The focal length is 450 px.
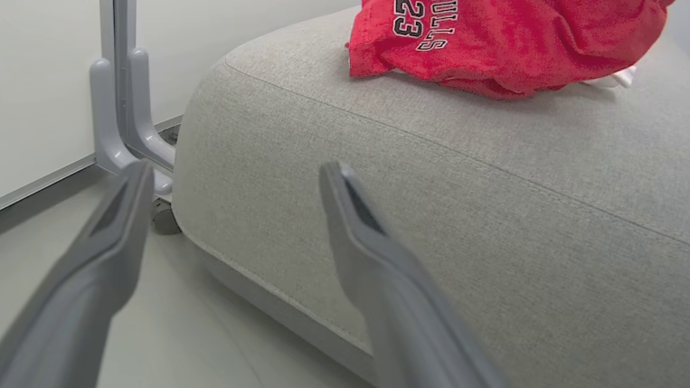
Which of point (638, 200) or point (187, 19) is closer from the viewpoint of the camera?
point (638, 200)

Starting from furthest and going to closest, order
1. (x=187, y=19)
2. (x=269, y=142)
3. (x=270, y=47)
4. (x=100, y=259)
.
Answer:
(x=187, y=19) > (x=270, y=47) > (x=269, y=142) > (x=100, y=259)

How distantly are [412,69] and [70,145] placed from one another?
526mm

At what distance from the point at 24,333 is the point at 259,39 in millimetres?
480

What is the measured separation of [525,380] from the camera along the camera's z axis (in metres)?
0.39

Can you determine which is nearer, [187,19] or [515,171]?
[515,171]

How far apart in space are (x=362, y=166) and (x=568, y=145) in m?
0.15

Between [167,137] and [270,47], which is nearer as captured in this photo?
[270,47]

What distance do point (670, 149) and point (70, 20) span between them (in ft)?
2.16

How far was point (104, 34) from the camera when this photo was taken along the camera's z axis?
58.2cm

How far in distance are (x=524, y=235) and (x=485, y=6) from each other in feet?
0.61

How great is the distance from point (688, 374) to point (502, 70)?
0.24 metres

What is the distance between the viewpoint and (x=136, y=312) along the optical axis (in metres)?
0.55

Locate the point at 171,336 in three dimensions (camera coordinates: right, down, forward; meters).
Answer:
(-0.215, 0.180, 0.541)

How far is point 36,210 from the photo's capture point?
0.64 metres

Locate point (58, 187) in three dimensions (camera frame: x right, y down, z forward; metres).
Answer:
(-0.491, -0.006, 0.687)

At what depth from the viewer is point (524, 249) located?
0.35m

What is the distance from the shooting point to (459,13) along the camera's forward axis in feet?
1.28

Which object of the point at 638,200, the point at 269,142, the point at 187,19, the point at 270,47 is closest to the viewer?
the point at 638,200

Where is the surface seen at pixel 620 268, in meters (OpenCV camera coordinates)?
(0.180, 0.047, 0.337)

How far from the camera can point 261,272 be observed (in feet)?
1.58

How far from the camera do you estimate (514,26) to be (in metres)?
0.38

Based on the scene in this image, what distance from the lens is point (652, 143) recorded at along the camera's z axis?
0.40 meters
